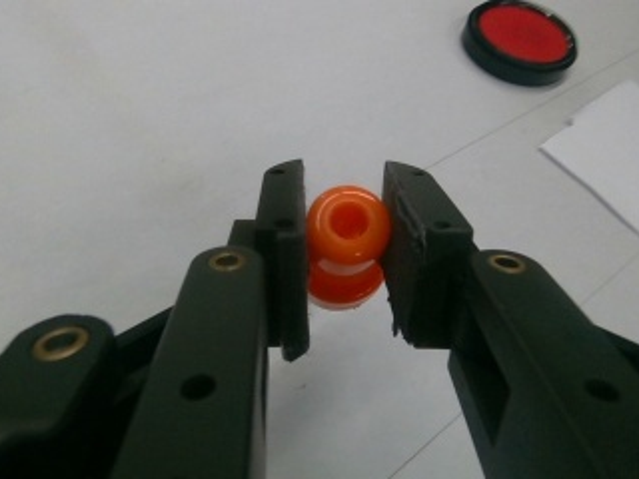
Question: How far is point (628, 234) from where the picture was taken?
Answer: 21.1 cm

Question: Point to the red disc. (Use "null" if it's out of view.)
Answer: (520, 36)

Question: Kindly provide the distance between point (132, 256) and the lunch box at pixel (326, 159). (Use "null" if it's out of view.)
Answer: null

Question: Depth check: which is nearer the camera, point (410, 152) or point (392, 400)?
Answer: point (392, 400)

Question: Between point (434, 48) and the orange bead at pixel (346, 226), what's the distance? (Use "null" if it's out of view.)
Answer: 20.4 cm

